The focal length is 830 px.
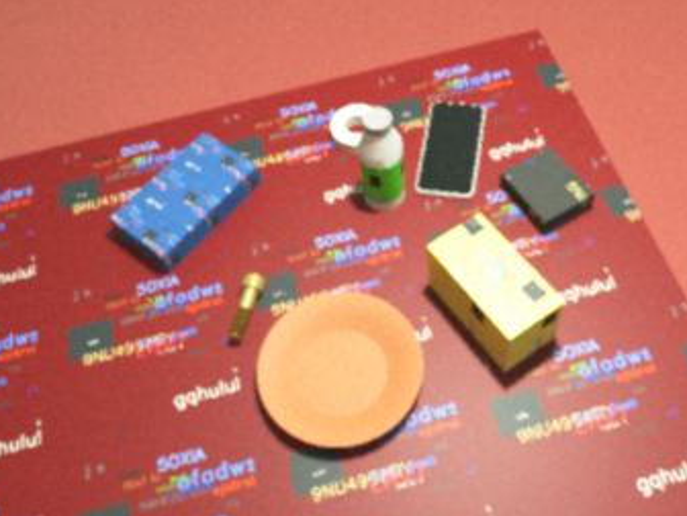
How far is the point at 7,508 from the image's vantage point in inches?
32.68

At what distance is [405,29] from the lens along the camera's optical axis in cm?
210.6

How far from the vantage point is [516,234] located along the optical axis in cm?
93.5

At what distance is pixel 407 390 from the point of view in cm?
83.3

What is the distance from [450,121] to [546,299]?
0.308 m

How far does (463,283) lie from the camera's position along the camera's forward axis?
2.696 ft

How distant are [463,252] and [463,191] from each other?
14.4cm

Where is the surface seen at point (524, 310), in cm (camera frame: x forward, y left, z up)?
(80.0, -17.5, -5.0)

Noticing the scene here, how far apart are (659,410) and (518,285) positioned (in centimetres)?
18.5

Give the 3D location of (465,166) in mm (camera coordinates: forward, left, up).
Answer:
(981, -145, 108)

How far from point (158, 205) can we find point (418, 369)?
35.8 cm

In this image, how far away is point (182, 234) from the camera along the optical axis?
3.077 ft

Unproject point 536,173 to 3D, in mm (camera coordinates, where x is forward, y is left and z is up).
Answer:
(942, -222, 97)

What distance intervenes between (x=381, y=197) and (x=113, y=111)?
1297mm

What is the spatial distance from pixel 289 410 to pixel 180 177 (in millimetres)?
317

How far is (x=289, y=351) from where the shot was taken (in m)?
0.877

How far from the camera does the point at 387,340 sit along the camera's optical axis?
34.36 inches

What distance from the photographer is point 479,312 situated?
81.9cm
